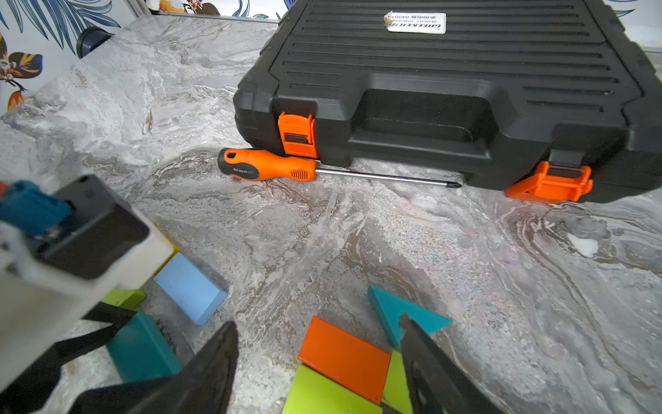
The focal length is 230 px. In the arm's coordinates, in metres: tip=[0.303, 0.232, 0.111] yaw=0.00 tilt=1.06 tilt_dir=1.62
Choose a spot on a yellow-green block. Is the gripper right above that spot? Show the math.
Yellow-green block: at (318, 395)
Where the gripper would land: (331, 349)
Gap right in the image ≈ -0.009 m
Gap up in the image ≈ -0.025 m
Image right, in the arm's axes = (cos(yaw), sin(yaw)) = (cos(0.00), sin(0.00)) = (1.000, 0.000)
Image up, in the arm's axes = (-sin(yaw), cos(yaw)) = (0.000, 1.000)
Move = gap right × image right + gap up × image up = -0.009 × (1.000, 0.000) + (-0.025) × (0.000, 1.000) = (-0.009, -0.025) m
Target = tip + move = (0.303, 0.232) + (-0.009, -0.025) = (0.294, 0.207) m
Distance to move = √((-0.009)² + (-0.025)²) = 0.027 m
Lined up (within 0.02 m)? 0.027 ≥ 0.02, so no
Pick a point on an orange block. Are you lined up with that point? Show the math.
Orange block: at (352, 363)
Where the gripper would land: (331, 349)
Gap right in the image ≈ 0.015 m
Gap up in the image ≈ -0.008 m
Image right, in the arm's axes = (cos(yaw), sin(yaw)) = (cos(0.00), sin(0.00)) = (1.000, 0.000)
Image up, in the arm's axes = (-sin(yaw), cos(yaw)) = (0.000, 1.000)
Move = gap right × image right + gap up × image up = 0.015 × (1.000, 0.000) + (-0.008) × (0.000, 1.000) = (0.015, -0.008) m
Target = tip + move = (0.303, 0.232) + (0.015, -0.008) = (0.318, 0.224) m
Distance to move = √(0.015² + (-0.008)²) = 0.017 m
Lined up (within 0.02 m)? 0.017 < 0.02, so yes
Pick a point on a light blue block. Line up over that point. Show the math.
Light blue block: at (194, 292)
Where the gripper would land: (331, 349)
Gap right in the image ≈ -0.116 m
Gap up in the image ≈ 0.039 m
Image right, in the arm's axes = (cos(yaw), sin(yaw)) = (cos(0.00), sin(0.00)) = (1.000, 0.000)
Image up, in the arm's axes = (-sin(yaw), cos(yaw)) = (0.000, 1.000)
Move = gap right × image right + gap up × image up = -0.116 × (1.000, 0.000) + 0.039 × (0.000, 1.000) = (-0.116, 0.039) m
Target = tip + move = (0.303, 0.232) + (-0.116, 0.039) = (0.187, 0.271) m
Distance to move = √((-0.116)² + 0.039²) = 0.122 m
Already lined up (within 0.02 m)? 0.122 ≥ 0.02, so no
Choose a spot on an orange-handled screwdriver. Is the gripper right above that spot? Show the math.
Orange-handled screwdriver: at (247, 164)
Where the gripper would land: (331, 349)
Gap right in the image ≈ -0.084 m
Gap up in the image ≈ 0.154 m
Image right, in the arm's axes = (cos(yaw), sin(yaw)) = (cos(0.00), sin(0.00)) = (1.000, 0.000)
Image up, in the arm's axes = (-sin(yaw), cos(yaw)) = (0.000, 1.000)
Move = gap right × image right + gap up × image up = -0.084 × (1.000, 0.000) + 0.154 × (0.000, 1.000) = (-0.084, 0.154) m
Target = tip + move = (0.303, 0.232) + (-0.084, 0.154) = (0.219, 0.386) m
Distance to move = √((-0.084)² + 0.154²) = 0.175 m
Lined up (within 0.02 m)? 0.175 ≥ 0.02, so no
